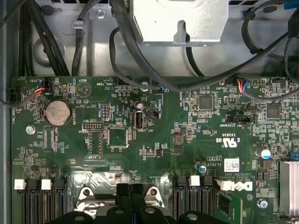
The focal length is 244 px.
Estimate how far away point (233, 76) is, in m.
0.196
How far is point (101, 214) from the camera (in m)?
0.112
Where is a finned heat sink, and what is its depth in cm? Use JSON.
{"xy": [296, 186], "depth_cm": 19.5}
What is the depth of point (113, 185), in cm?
20.1
